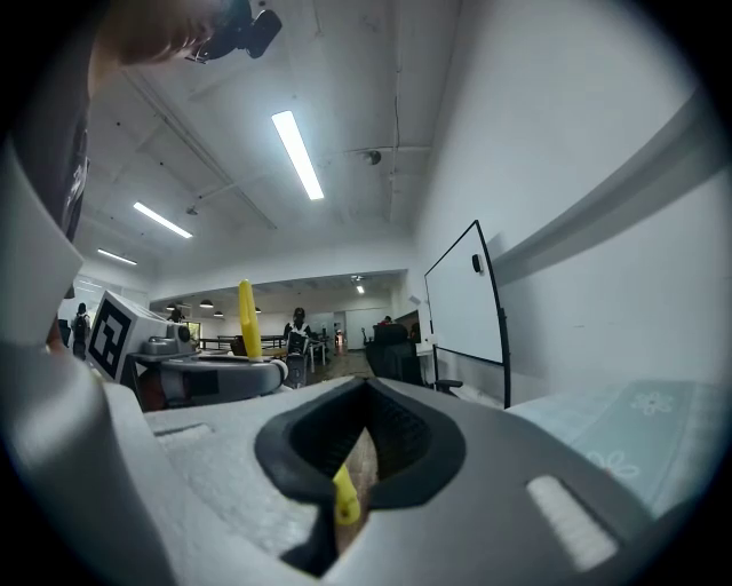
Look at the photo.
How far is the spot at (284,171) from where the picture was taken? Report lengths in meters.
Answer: 2.13 metres
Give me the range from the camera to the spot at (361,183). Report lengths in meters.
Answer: 2.49 metres
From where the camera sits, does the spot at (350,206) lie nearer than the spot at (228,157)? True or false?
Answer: false
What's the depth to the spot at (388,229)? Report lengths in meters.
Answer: 3.35 metres
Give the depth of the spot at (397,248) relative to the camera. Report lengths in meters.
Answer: 3.26 metres
